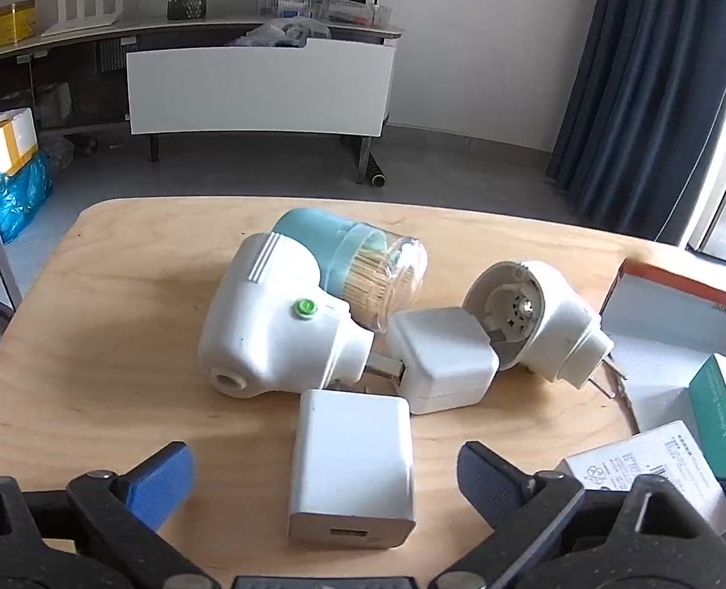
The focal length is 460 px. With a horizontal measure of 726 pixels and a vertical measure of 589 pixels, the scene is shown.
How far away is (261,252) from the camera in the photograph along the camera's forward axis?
17.4 cm

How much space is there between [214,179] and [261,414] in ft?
3.586

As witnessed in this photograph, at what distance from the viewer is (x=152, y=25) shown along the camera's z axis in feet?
2.955

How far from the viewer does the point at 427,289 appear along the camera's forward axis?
0.867 ft

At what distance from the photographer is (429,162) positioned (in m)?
1.425

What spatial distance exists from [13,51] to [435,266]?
119.1 cm

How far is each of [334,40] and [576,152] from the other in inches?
34.34

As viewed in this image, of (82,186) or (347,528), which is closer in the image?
(347,528)

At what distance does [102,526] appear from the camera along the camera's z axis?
2.64 inches

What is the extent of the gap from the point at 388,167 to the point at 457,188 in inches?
8.32

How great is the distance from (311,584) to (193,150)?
1385 millimetres

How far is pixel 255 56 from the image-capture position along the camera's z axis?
872mm

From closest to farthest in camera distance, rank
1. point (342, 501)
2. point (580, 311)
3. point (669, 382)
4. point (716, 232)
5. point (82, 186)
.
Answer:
point (342, 501)
point (580, 311)
point (669, 382)
point (82, 186)
point (716, 232)

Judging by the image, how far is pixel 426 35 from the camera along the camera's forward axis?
50.27 inches

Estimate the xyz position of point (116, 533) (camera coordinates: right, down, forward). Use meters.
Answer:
(-0.043, 0.042, 0.065)

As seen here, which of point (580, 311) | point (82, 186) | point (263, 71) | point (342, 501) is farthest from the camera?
point (82, 186)

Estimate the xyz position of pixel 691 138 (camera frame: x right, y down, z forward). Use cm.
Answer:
(81.6, -40.8, 88.8)

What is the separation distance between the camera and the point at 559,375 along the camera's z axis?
0.192 m

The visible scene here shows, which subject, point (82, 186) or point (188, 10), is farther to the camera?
point (82, 186)

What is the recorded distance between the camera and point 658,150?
3.293ft

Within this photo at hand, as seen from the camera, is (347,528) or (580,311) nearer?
(347,528)

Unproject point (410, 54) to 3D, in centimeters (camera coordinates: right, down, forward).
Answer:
(15.9, -75.7, 131.7)

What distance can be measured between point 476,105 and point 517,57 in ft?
0.747
